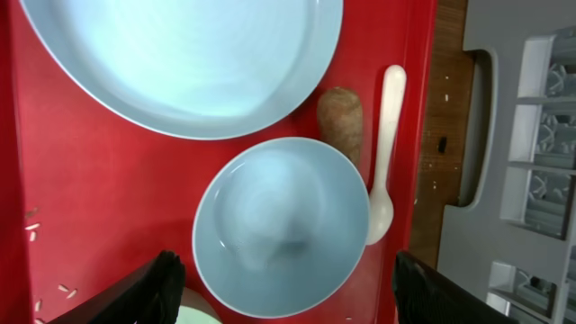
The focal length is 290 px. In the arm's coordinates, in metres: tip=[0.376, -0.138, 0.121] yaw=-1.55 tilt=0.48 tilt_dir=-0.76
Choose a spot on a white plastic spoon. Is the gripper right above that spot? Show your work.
White plastic spoon: at (394, 76)
Spot straight below the gripper: (229, 192)
Error right in the picture ~ 0.138 m
Error up in the picture ~ 0.089 m
Picture right, in the arm's axes = (cos(yaw), sin(yaw)) = (cos(-1.55), sin(-1.55)) = (0.021, -1.000)
Picture up, in the arm's axes = (-sin(yaw), cos(yaw)) = (1.000, 0.021)
Move = error right * picture right + error up * picture up = 0.138 * (0.021, -1.000) + 0.089 * (1.000, 0.021) = (0.092, -0.136) m
Goal = tip + move = (0.376, -0.138) + (0.092, -0.136) = (0.468, -0.274) m
Length of the move = sqrt(0.092**2 + (-0.136)**2) = 0.164 m
Lined up (within 0.02 m)? 0.164 >= 0.02, so no
